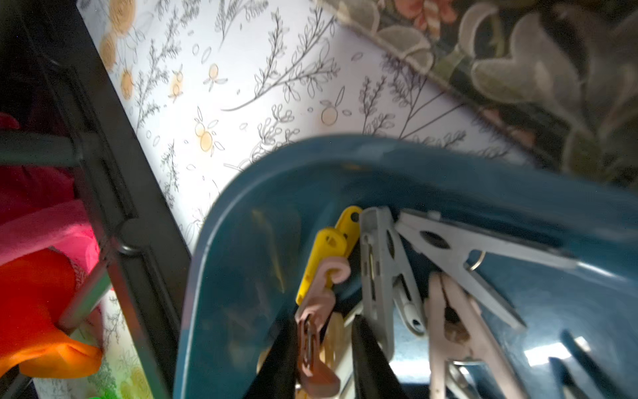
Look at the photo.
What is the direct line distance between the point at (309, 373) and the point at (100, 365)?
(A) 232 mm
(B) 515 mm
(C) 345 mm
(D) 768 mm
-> (C) 345 mm
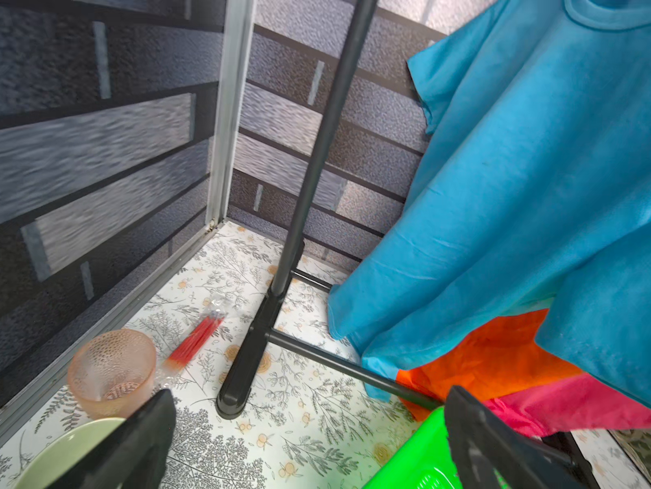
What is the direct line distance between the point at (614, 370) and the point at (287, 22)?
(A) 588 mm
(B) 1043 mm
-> (A) 588 mm
